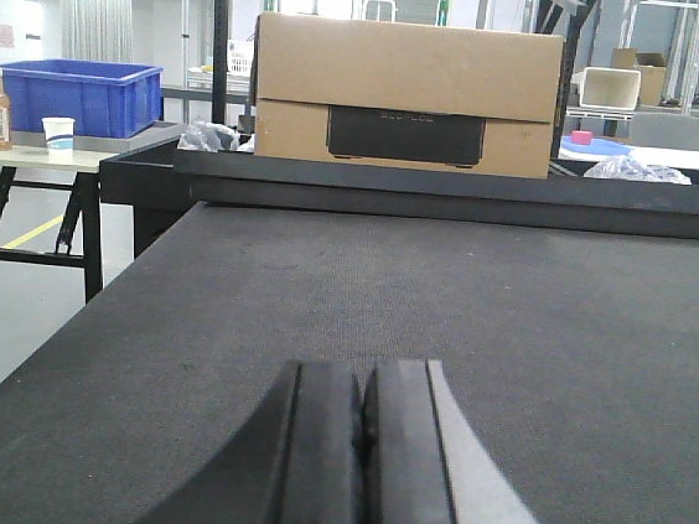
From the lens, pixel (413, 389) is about 0.102 m away.
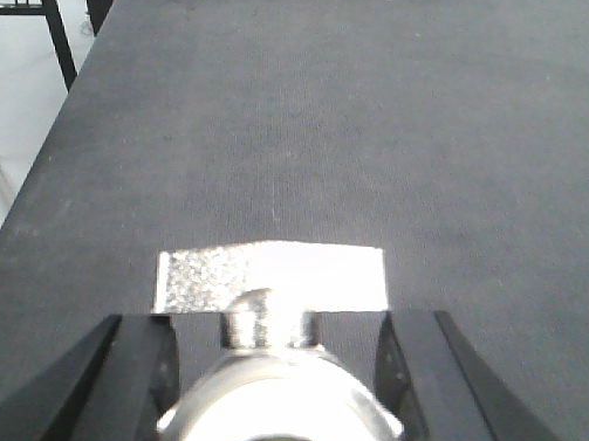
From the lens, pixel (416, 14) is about 0.789 m away.
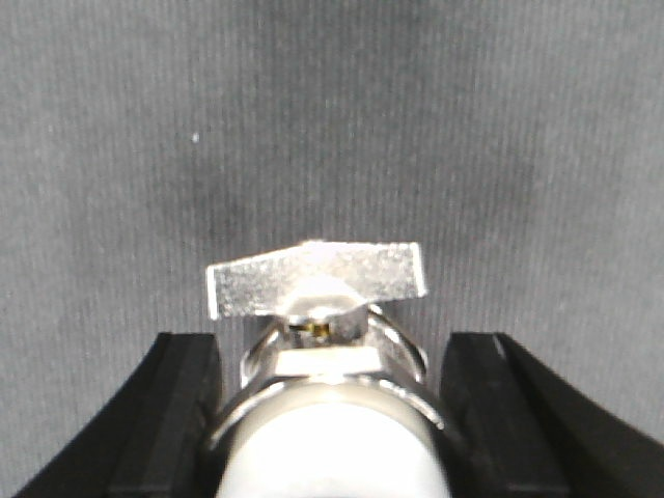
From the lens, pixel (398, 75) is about 0.153 m away.
